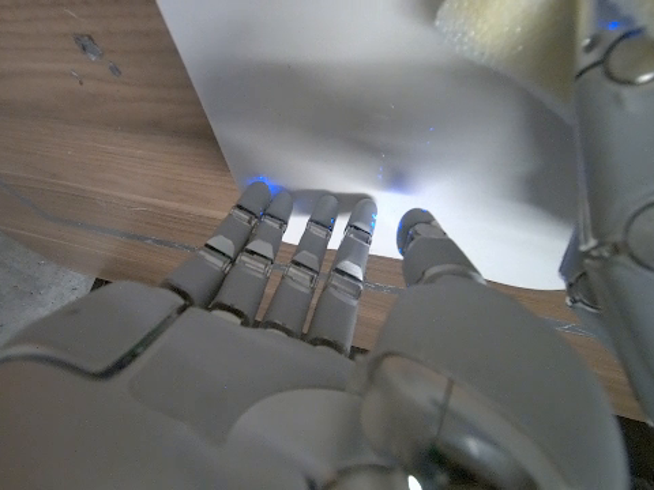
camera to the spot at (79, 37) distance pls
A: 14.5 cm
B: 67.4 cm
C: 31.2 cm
A
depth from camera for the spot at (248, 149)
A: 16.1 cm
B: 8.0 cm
A
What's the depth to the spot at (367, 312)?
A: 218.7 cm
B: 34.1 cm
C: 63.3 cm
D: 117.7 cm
B
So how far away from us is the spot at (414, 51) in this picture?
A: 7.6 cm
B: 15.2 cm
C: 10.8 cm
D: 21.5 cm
C
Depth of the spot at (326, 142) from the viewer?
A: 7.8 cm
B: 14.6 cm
B
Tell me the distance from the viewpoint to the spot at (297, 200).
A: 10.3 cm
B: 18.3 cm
B
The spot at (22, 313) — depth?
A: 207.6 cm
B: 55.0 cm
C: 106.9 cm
B
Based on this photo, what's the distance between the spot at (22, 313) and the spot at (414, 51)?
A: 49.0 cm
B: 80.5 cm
B
